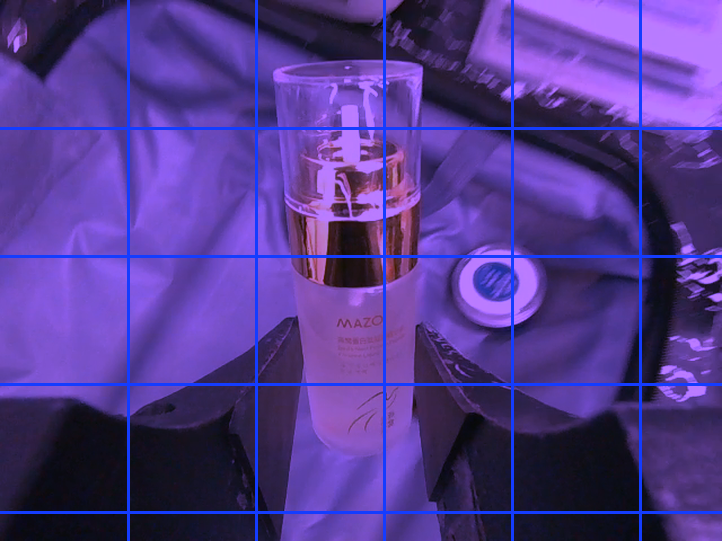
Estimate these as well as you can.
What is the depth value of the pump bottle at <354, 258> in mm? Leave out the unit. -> 103
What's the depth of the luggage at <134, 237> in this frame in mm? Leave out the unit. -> 343
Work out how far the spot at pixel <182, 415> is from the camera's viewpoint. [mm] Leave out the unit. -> 70
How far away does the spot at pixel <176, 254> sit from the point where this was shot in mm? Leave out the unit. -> 346
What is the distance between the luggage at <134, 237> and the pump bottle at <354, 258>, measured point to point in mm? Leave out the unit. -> 299
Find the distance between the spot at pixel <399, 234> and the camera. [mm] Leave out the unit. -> 104
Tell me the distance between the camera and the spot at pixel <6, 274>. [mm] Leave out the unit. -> 296
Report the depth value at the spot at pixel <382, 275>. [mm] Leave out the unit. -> 106
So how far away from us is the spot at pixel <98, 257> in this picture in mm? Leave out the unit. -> 330
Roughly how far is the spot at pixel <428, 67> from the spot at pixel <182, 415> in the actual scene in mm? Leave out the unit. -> 263
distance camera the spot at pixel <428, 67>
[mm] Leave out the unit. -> 272
